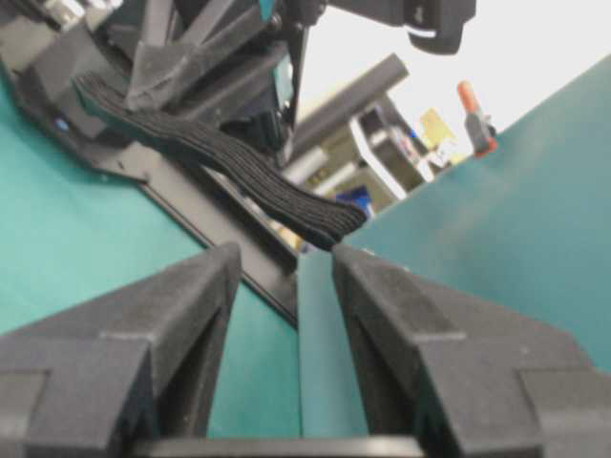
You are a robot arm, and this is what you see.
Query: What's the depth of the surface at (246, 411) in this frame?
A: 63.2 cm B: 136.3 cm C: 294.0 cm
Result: A
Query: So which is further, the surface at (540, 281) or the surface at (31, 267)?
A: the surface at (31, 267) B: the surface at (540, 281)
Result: B
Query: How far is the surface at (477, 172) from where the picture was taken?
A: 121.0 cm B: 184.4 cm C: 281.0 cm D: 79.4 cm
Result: D
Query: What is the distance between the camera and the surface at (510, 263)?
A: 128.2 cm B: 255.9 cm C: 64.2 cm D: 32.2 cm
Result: C
